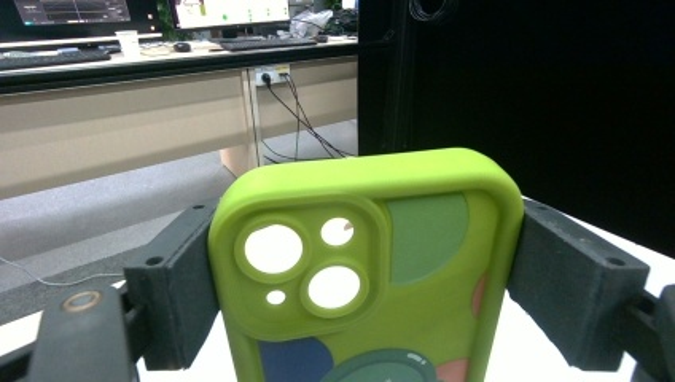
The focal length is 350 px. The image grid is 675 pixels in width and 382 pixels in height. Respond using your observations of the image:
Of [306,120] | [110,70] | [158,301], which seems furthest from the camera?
[306,120]

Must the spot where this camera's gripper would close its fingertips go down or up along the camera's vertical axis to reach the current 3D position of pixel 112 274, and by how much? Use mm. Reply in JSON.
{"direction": "down", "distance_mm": 332}

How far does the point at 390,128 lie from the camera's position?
1.474 meters

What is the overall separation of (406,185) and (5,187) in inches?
67.63

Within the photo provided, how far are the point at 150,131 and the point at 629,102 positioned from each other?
5.354 feet

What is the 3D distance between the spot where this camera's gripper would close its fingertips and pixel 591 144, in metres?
1.126

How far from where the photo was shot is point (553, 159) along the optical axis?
1.075 m

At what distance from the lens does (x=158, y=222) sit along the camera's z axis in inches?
68.34

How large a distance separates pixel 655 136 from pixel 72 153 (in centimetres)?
187.7

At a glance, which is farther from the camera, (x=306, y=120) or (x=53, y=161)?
(x=306, y=120)

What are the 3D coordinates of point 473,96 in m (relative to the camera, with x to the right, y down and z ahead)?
(0.486, -0.341, 1.225)

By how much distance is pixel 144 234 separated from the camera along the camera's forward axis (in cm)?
164.2

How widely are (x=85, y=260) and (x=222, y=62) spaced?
1131 millimetres

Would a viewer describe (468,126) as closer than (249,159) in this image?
Yes

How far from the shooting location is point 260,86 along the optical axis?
1575mm

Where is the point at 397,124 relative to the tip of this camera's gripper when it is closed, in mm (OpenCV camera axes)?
(242, -289, 1334)

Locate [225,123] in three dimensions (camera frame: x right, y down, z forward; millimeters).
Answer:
(-517, -318, 1595)

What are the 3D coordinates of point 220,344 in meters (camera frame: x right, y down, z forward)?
(-0.110, 0.143, 0.323)

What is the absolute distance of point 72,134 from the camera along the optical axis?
4.256 ft

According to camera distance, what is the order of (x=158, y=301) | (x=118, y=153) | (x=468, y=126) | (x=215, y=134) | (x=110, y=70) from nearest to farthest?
1. (x=158, y=301)
2. (x=110, y=70)
3. (x=468, y=126)
4. (x=118, y=153)
5. (x=215, y=134)

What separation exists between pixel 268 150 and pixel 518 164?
1570 millimetres

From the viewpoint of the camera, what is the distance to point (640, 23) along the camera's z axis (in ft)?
2.681

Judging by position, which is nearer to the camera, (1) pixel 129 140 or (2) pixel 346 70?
(1) pixel 129 140

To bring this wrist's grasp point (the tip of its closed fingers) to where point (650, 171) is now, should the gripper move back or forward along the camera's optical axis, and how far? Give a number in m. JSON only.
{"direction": "forward", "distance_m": 0.771}

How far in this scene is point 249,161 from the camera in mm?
1795

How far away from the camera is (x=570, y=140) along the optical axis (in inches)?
39.95

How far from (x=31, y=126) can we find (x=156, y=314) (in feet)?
5.206
